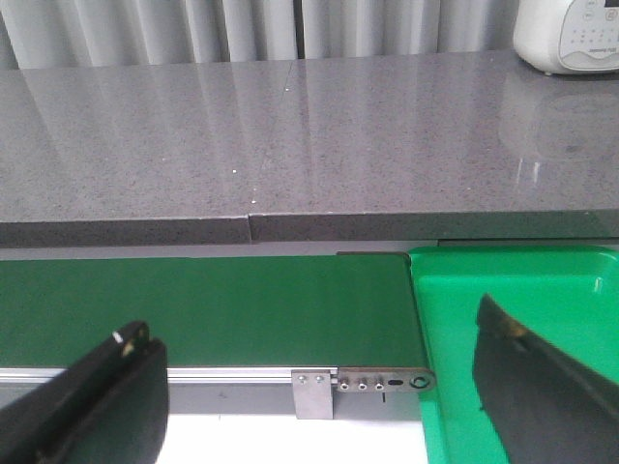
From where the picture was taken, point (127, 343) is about 10 centimetres away.
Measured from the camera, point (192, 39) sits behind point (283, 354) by 67 centimetres.
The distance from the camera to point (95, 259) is 53 centimetres.
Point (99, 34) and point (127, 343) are 117 centimetres apart.
